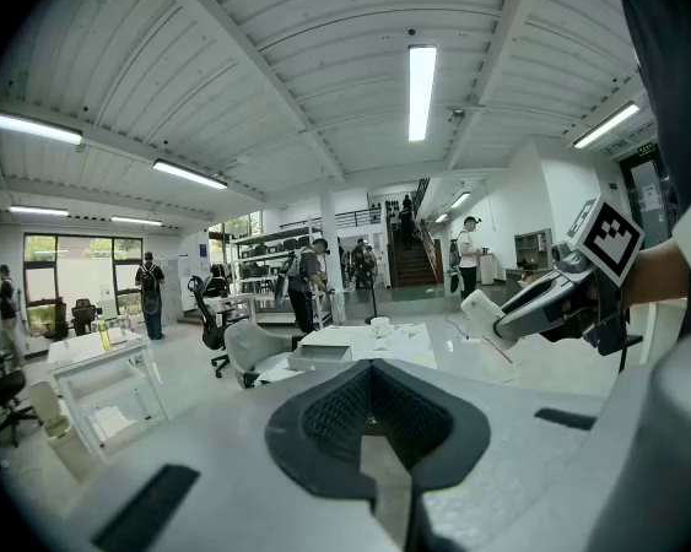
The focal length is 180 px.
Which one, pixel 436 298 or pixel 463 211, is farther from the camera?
pixel 463 211

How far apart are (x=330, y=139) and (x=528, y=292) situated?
9.785ft

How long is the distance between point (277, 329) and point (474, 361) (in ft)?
10.630

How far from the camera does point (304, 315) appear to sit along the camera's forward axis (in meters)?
2.715

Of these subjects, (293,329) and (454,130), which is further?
(293,329)

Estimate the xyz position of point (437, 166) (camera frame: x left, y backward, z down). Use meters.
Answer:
(-1.708, -2.929, -2.098)

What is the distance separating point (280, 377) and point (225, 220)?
16.656 ft

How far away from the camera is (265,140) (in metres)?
2.166

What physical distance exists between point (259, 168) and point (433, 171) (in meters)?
3.179

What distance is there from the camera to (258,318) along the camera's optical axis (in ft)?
12.900

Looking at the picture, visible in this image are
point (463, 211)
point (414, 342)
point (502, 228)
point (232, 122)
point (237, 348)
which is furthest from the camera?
point (463, 211)

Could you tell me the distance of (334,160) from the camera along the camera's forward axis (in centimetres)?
276.5

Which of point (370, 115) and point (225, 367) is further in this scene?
point (225, 367)

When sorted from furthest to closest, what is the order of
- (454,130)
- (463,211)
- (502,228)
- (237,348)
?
(463,211) → (502,228) → (454,130) → (237,348)

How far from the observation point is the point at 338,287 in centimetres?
364.4

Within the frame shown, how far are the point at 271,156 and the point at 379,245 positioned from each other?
9.907 ft

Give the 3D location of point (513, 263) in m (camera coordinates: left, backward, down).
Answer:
(-3.342, -2.847, -0.237)

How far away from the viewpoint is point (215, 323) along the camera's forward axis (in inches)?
72.59

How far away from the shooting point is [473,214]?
430.8 cm

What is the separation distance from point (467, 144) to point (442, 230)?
273.3cm

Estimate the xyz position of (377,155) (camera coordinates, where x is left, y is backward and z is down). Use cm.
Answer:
(-51.4, -281.8, -209.5)

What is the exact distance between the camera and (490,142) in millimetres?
2074

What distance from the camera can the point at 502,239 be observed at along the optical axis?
10.257 feet
